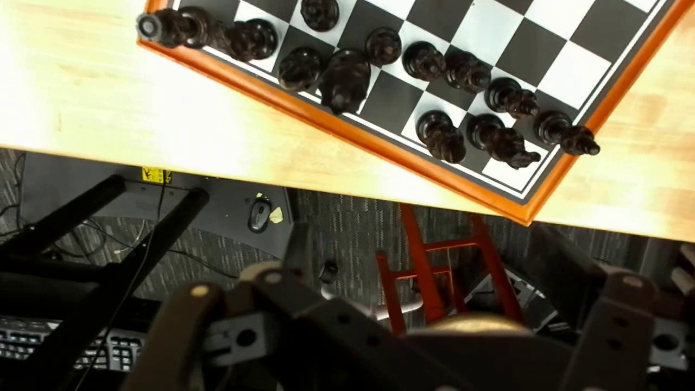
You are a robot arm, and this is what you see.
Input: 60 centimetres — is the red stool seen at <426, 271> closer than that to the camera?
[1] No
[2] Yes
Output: 1
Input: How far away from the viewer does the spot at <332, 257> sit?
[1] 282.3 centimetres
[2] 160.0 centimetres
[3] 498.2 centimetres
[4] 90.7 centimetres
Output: 2
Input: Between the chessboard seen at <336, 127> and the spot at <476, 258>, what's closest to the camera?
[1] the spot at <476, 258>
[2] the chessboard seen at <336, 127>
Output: 2
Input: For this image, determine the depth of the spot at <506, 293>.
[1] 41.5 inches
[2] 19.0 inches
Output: 1
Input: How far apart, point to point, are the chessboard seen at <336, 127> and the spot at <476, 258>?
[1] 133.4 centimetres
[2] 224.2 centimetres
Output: 1
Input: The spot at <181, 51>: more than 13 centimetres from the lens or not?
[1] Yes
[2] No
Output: 1
